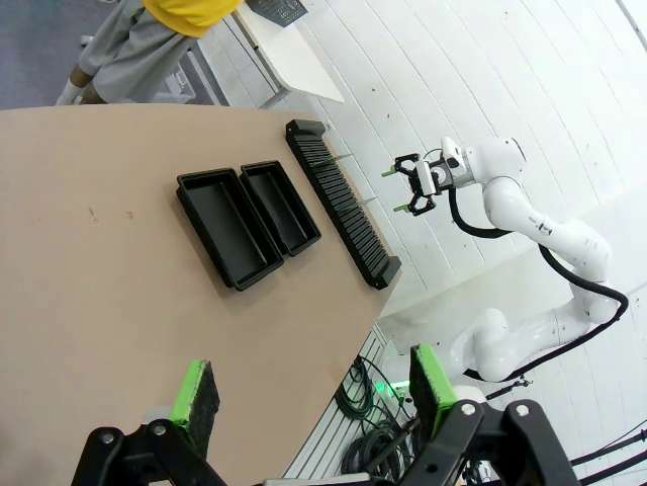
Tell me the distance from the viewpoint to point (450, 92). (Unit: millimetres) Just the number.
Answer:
1802
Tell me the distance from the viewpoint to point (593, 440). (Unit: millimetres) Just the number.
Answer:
1827
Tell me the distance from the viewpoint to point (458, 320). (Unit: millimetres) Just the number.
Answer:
2032
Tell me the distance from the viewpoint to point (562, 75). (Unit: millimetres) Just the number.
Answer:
1512
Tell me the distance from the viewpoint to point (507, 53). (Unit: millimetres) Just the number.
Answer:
1607
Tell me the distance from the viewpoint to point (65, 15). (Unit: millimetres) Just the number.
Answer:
1449
